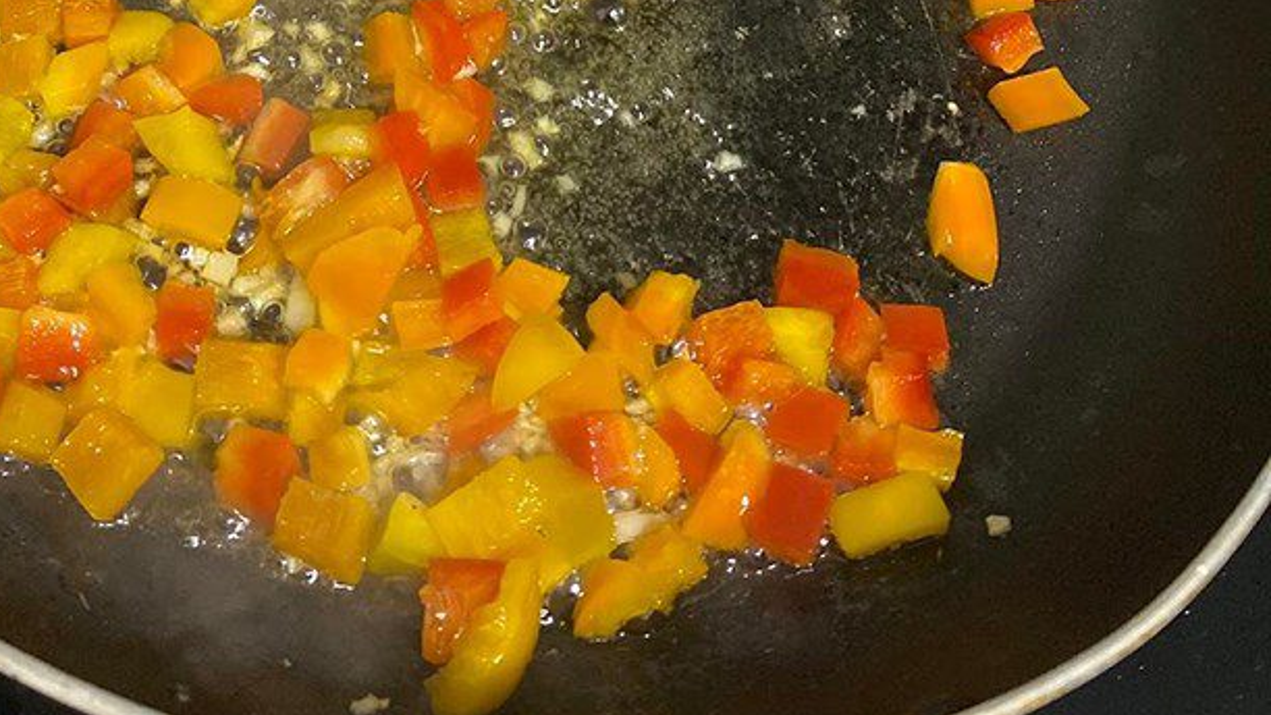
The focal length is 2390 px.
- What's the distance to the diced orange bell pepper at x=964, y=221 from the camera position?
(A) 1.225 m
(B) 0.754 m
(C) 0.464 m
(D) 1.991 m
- C
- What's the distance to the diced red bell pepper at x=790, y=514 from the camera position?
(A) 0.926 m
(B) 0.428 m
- B
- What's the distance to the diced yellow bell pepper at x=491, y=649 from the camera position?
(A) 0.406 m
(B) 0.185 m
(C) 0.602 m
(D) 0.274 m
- A
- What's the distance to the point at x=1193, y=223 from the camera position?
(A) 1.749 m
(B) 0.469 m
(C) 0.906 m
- B
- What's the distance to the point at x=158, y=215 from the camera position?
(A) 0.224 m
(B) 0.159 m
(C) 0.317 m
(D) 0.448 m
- D
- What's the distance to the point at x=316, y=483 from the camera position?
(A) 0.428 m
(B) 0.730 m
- A
